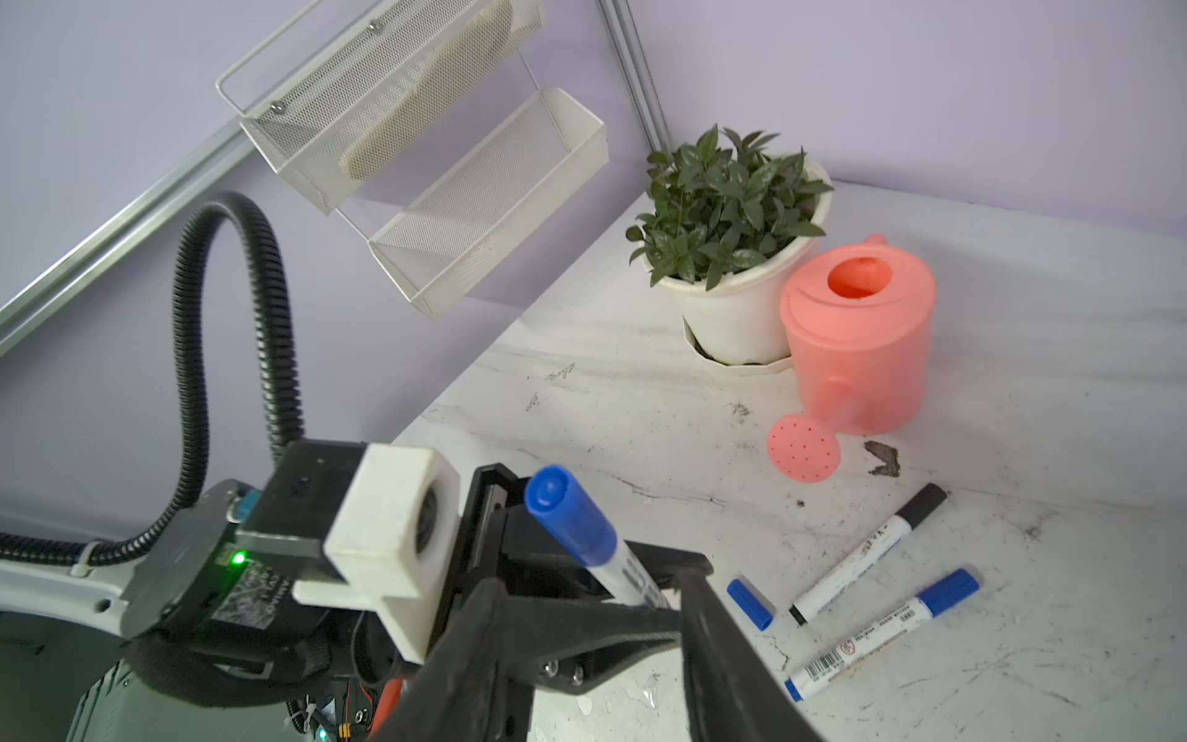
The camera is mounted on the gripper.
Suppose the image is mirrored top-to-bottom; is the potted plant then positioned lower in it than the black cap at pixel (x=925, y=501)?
yes
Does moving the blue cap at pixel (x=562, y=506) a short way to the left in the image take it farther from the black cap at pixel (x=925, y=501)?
yes
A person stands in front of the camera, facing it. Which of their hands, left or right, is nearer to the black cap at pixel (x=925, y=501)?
left
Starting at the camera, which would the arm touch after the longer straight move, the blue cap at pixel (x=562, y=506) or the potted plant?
the potted plant
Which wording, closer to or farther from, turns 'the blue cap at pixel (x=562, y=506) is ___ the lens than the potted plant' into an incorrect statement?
farther from
